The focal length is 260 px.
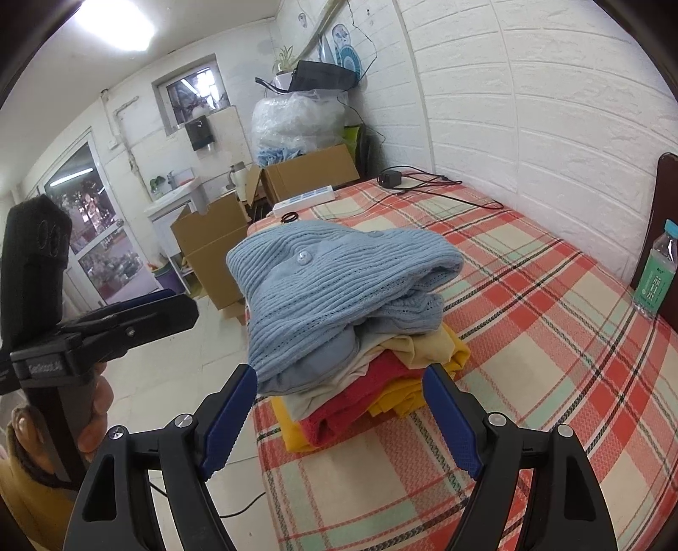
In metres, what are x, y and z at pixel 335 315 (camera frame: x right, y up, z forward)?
(-0.003, -0.013, 0.175)

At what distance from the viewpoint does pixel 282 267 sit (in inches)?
8.65

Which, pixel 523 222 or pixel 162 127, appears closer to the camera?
pixel 523 222

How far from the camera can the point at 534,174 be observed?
1.230 ft

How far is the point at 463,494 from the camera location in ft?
0.489

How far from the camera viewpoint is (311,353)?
178mm

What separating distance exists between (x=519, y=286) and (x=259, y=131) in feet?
3.324

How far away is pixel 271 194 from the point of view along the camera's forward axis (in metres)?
0.866

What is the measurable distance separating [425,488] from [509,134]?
1.993ft

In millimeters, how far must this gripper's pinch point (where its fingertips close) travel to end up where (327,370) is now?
50

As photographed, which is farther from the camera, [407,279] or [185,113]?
[185,113]

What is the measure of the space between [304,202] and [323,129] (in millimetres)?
421

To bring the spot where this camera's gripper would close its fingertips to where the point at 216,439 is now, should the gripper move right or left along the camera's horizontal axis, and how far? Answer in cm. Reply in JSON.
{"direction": "left", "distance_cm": 4.1}

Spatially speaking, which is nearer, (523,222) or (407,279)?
(407,279)

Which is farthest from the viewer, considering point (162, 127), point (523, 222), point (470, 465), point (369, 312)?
point (162, 127)

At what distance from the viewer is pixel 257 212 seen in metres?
0.945

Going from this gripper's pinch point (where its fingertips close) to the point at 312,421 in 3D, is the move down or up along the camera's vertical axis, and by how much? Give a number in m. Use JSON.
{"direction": "down", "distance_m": 0.062}

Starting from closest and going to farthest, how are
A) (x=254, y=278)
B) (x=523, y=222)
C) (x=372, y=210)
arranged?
(x=254, y=278)
(x=523, y=222)
(x=372, y=210)

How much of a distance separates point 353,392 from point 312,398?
0.031 meters

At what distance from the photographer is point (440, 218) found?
487 mm

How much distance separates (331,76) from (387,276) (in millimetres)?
1035

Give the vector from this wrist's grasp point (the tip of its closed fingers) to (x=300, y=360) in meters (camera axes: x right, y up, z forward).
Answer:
(-0.028, -0.009, 0.049)

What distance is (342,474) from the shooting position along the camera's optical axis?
0.190m

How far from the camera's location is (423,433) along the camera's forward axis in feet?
0.663

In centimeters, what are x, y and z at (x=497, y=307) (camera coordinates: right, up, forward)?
(19.8, -1.5, 28.7)

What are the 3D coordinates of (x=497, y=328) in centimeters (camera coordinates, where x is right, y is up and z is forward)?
(18.4, -3.8, 26.5)

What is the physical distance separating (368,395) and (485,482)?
148mm
